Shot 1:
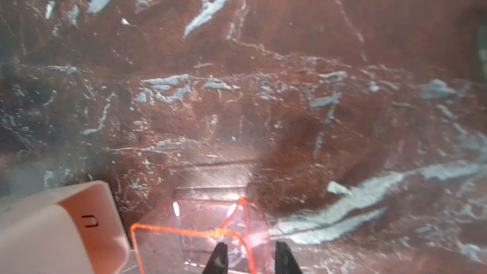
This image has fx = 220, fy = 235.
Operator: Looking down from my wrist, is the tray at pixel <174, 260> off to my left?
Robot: yes
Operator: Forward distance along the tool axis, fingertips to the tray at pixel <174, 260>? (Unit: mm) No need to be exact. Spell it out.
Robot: twenty-seven millimetres
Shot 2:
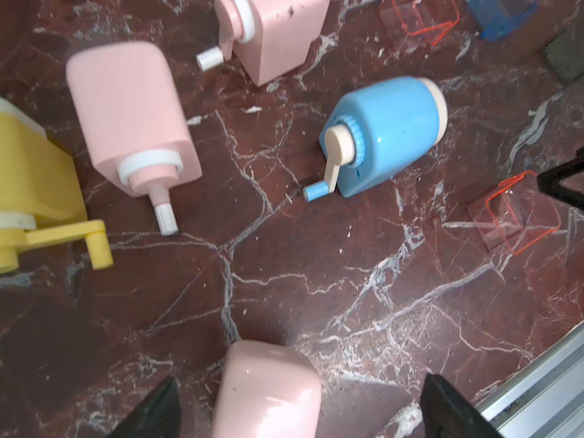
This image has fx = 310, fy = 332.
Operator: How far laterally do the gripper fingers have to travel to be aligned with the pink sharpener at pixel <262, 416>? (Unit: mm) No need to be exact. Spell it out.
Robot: left: twenty millimetres
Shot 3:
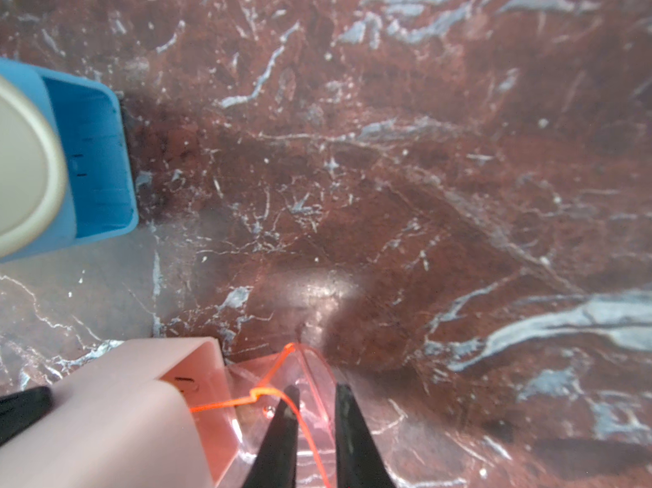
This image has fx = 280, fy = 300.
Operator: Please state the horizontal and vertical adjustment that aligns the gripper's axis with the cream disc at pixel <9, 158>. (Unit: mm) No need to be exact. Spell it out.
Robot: left: eighty-two millimetres, up: seventy-three millimetres
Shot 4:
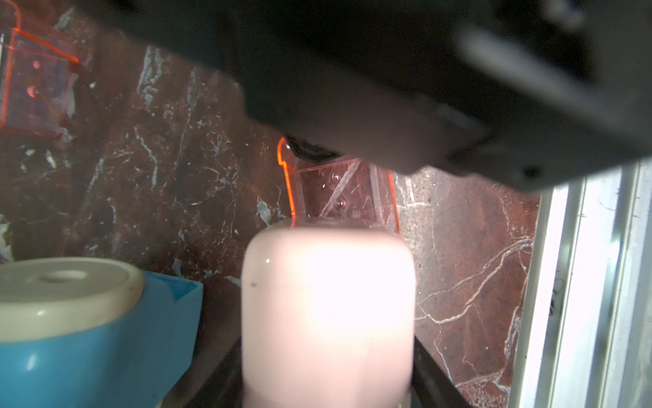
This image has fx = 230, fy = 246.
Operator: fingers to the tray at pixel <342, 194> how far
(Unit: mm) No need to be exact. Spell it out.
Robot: seventy-four millimetres
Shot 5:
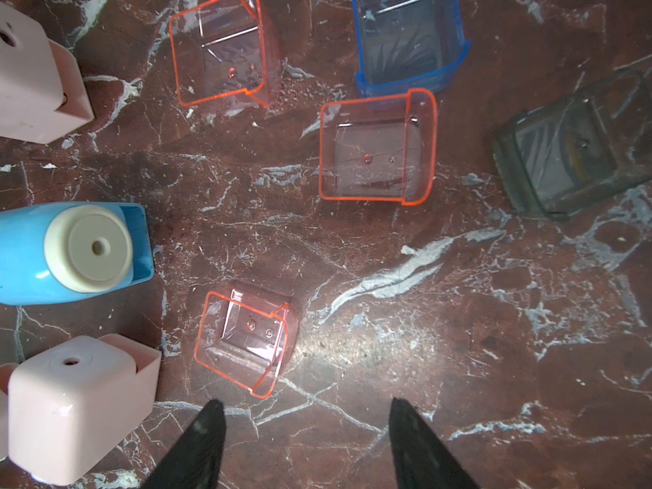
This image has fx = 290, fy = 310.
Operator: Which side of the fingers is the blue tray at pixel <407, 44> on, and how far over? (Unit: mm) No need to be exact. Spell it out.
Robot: right: sixty millimetres
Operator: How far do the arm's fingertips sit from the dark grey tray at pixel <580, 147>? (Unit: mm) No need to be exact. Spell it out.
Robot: one hundred ninety-seven millimetres
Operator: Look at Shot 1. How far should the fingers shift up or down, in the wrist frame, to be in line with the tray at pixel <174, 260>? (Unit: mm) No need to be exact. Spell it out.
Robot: down: forty-five millimetres
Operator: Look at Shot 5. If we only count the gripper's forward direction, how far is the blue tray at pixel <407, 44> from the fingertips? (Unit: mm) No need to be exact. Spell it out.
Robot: one hundred forty-five millimetres
